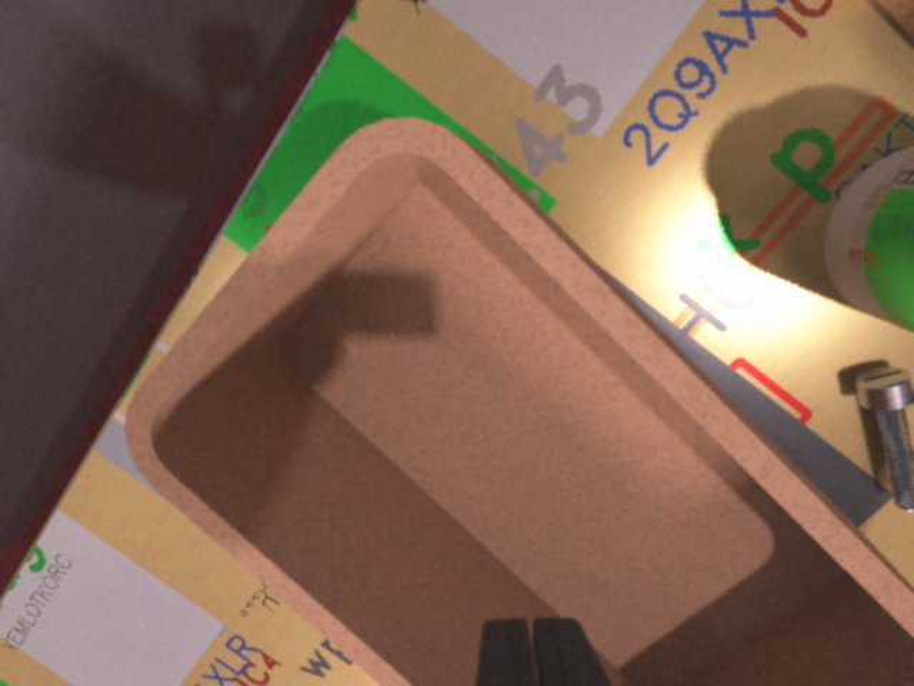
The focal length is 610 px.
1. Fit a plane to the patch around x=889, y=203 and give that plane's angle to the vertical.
Approximately 0°
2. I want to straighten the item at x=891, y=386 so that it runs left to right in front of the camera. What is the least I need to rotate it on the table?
Approximately 71°
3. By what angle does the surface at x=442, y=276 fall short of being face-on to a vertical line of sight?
Approximately 0°
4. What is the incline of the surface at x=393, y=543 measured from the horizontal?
Approximately 90°
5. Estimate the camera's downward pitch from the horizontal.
Approximately 74°
